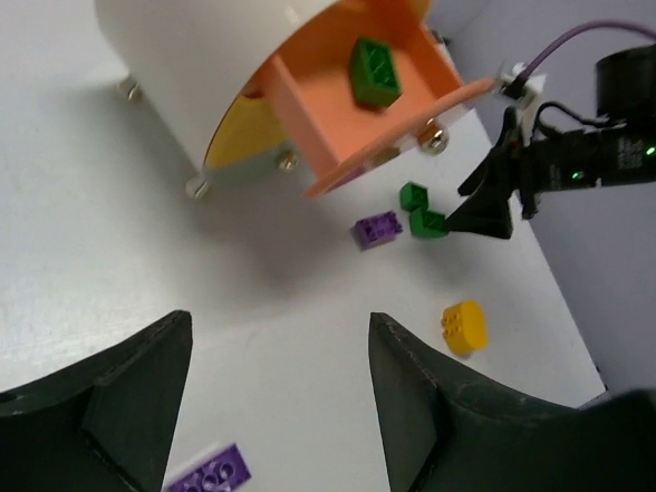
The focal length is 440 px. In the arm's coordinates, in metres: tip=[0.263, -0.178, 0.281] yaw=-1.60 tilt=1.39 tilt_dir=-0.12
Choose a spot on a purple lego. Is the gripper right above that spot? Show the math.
Purple lego: pixel (199, 490)
Where the gripper would land: (136, 423)
Error right in the picture ~ 0.051 m
Error up in the picture ~ -0.048 m
Picture right, in the arm's axes = (cos(yaw), sin(yaw)) = (cos(-1.60), sin(-1.60)) = (-0.029, -1.000)
Picture up, in the arm's axes = (-sin(yaw), cos(yaw)) = (1.000, -0.029)
Move = error right * picture right + error up * picture up = 0.051 * (-0.029, -1.000) + (-0.048) * (1.000, -0.029) = (-0.049, -0.050) m
New position = tip + move = (0.263, -0.178) + (-0.049, -0.050) = (0.214, -0.228) m
Distance to move = sqrt((-0.049)**2 + (-0.050)**2) = 0.070 m
Lined up (within 0.02 m)? 0.070 >= 0.02, so no
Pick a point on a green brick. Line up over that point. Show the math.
Green brick: pixel (373, 73)
Where the gripper would land: (136, 423)
Error right in the picture ~ 0.100 m
Error up in the picture ~ 0.244 m
Picture right, in the arm's axes = (cos(yaw), sin(yaw)) = (cos(-1.60), sin(-1.60)) = (-0.029, -1.000)
Picture up, in the arm's axes = (-sin(yaw), cos(yaw)) = (1.000, -0.029)
Move = error right * picture right + error up * picture up = 0.100 * (-0.029, -1.000) + 0.244 * (1.000, -0.029) = (0.241, -0.107) m
New position = tip + move = (0.263, -0.178) + (0.241, -0.107) = (0.504, -0.285) m
Distance to move = sqrt(0.241**2 + (-0.107)**2) = 0.264 m
Lined up before the move (within 0.02 m)? 0.264 >= 0.02, so no
